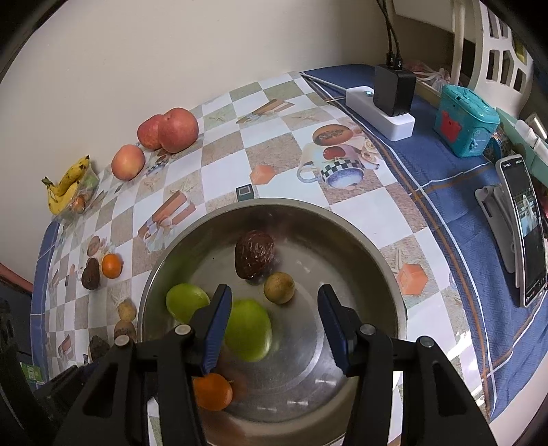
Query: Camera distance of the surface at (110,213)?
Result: Approximately 30.7 cm.
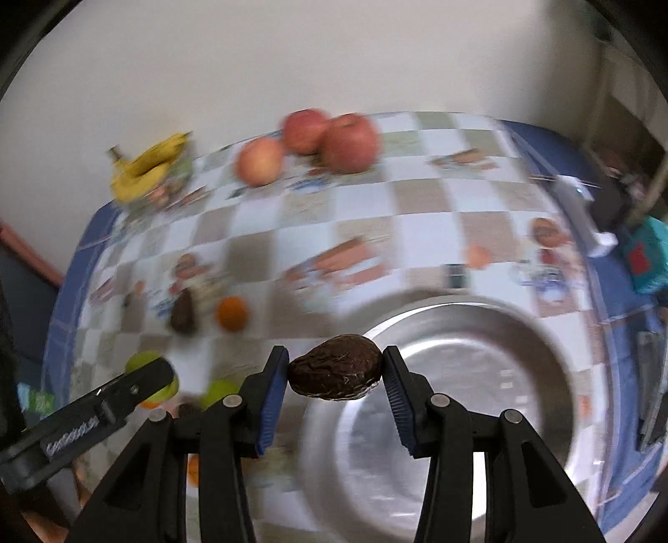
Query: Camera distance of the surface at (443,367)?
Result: Approximately 19.3 cm.
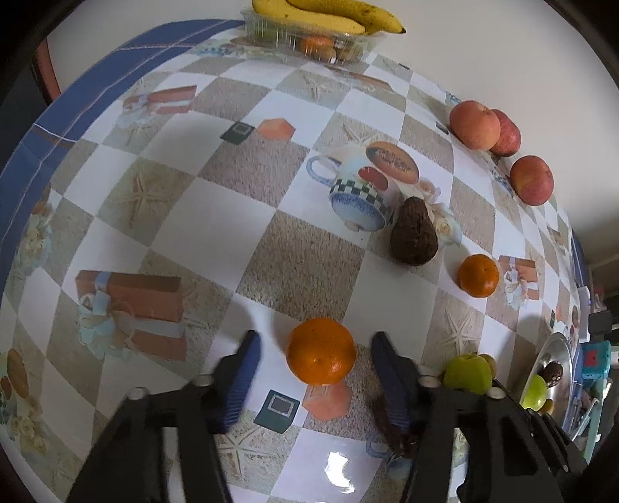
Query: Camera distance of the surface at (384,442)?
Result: Approximately 12.7 cm.
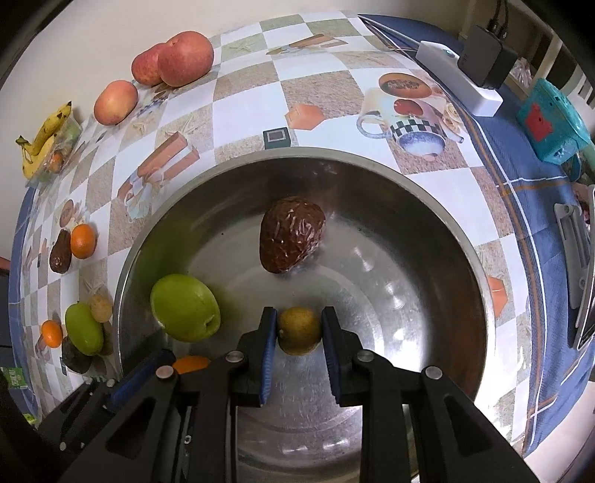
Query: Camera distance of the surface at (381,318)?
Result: Approximately 12.5 cm.
